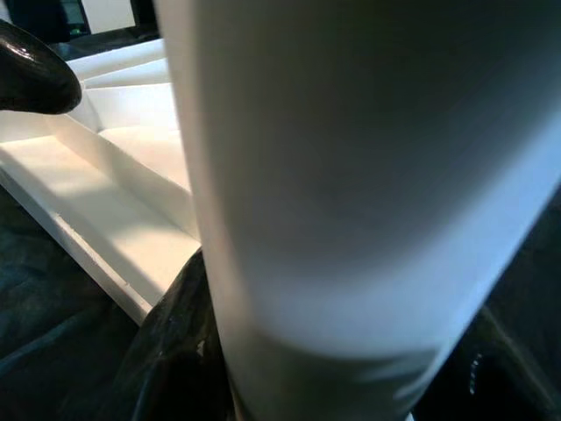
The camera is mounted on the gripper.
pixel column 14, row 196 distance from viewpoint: 0.22 m.
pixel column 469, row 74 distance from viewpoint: 0.05 m.
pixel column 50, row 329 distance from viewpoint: 0.15 m.
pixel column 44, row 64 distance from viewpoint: 0.10 m.
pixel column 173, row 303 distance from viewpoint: 0.07 m.
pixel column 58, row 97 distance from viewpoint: 0.10 m.
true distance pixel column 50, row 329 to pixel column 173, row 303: 0.12 m.
